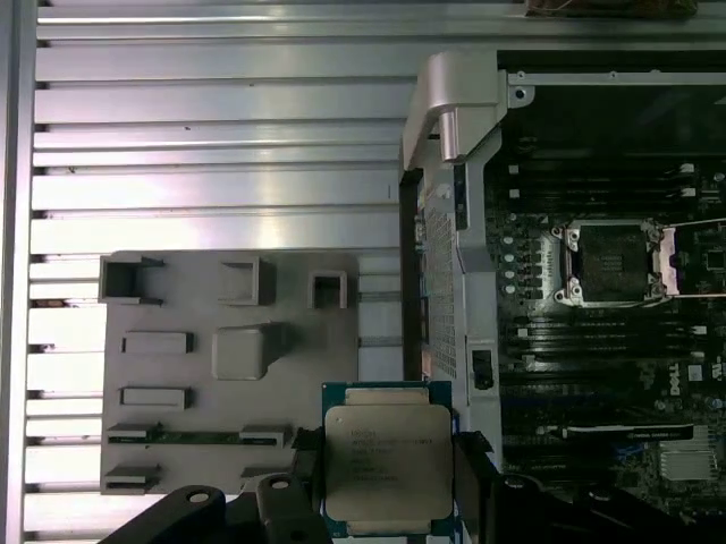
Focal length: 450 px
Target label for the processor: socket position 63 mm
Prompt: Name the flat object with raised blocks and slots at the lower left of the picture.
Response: A grey holder or fixture plate

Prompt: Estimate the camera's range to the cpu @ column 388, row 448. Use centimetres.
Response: 14.5

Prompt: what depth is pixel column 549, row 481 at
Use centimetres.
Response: 37.1

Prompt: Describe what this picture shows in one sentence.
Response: A robot gripper holds a square processor above a ridged metal surface, with a grey fixture on the left and an open computer case with a motherboard on the right.

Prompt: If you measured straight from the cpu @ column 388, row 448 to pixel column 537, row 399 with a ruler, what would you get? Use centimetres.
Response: 27.0

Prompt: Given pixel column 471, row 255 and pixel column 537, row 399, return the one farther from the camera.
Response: pixel column 537, row 399

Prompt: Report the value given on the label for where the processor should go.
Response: 63 mm

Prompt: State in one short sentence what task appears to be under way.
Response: A gripper is holding a processor, apparently to install it in the open socket of a computer motherboard.

